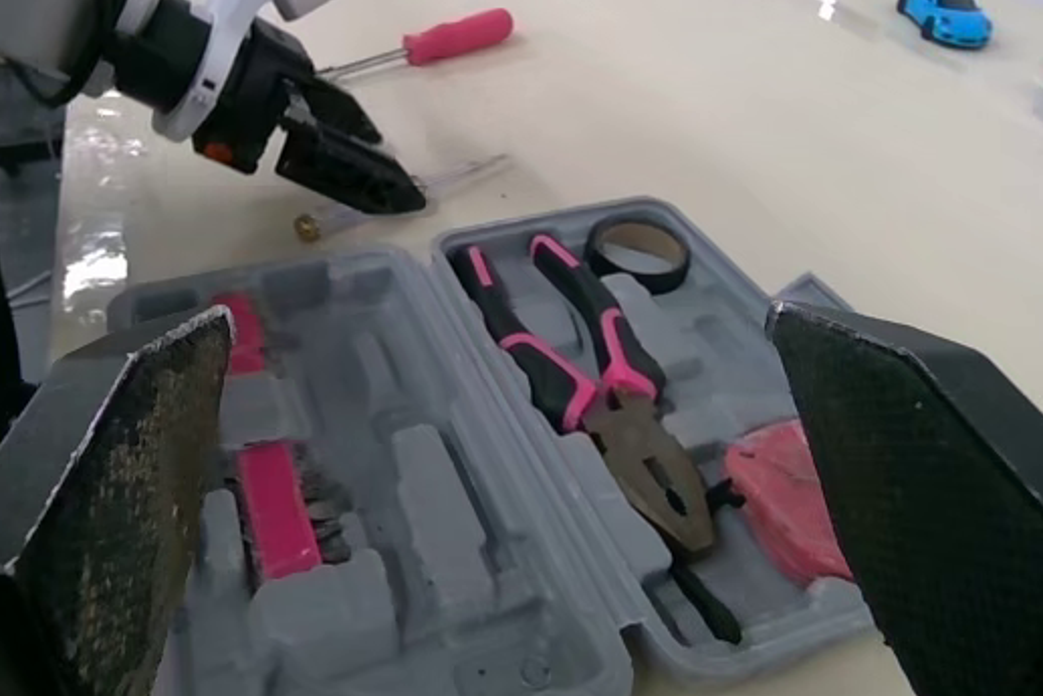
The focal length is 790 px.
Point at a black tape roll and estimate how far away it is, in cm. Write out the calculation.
Location: (630, 233)
Edge pixels: (592, 236), (689, 270)
Size in the image = sqrt((689 - 592)^2 + (270 - 236)^2) = 103 px
Actual size ≈ 4.2 cm
Distance = focal length * actual size / size in the image = 790 * 4.2 / 103 = 32.2 cm
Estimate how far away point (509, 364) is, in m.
0.280
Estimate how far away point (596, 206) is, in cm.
34.4
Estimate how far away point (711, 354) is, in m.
0.294
